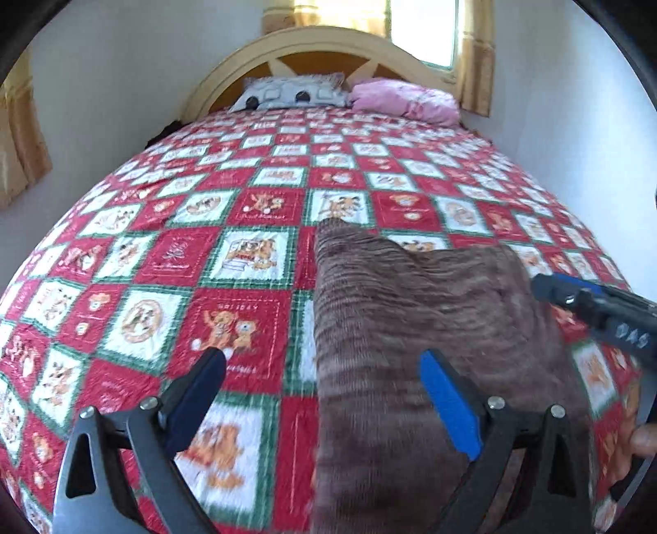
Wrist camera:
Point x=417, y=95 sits 93.4 centimetres from the camera.
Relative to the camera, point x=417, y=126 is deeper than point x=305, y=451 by 72.4 centimetres.
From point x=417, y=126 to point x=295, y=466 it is 113.2 centimetres.
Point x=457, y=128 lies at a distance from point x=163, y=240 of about 137.5 centimetres.
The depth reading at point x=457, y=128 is 99.2 centimetres.
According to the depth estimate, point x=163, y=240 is 27.3 centimetres from the camera.
